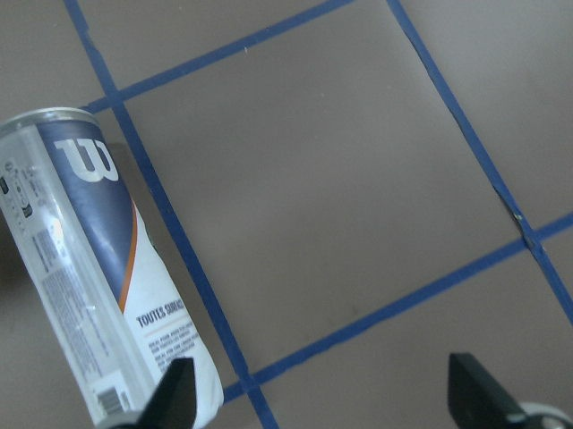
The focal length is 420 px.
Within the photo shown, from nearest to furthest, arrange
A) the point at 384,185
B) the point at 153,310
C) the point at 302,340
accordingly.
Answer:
the point at 153,310
the point at 302,340
the point at 384,185

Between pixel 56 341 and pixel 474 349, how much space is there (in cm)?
30.1

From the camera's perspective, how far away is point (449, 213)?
0.321m

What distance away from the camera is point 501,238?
31.9 centimetres

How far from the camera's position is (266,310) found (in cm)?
30.3

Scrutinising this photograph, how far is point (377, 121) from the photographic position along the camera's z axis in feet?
1.081

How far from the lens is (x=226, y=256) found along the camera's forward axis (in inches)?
12.11

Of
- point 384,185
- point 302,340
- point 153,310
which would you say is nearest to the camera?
point 153,310

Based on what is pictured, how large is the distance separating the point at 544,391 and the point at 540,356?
0.025 meters

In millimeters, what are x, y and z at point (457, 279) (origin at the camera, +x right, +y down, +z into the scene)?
(128, 48, 313)

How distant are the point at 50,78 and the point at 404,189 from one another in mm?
288

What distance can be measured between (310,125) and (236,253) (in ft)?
0.376

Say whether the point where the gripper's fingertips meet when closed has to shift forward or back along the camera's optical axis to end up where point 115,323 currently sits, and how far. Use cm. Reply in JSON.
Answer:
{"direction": "forward", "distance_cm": 6.8}

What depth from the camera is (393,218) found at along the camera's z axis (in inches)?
12.52

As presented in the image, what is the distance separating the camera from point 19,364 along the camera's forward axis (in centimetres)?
28.9

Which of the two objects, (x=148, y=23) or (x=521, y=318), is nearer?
(x=521, y=318)

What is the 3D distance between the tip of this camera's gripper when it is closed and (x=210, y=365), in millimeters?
96

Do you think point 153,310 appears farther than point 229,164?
No

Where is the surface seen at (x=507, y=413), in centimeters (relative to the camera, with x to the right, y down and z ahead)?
(5.8, 5.2, 10.9)

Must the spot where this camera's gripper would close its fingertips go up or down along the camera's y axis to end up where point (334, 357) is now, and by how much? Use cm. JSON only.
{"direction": "down", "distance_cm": 4.5}

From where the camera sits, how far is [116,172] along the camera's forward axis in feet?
0.848

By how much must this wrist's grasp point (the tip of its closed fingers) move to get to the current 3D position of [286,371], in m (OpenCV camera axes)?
(-0.013, 0.053, 0.137)

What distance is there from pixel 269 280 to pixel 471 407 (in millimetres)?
193

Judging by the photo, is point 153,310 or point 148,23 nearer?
point 153,310

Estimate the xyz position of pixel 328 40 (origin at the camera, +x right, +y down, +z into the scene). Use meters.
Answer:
(0.033, -0.143, 0.338)

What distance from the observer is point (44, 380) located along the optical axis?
288 millimetres

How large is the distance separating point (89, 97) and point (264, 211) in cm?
16.2
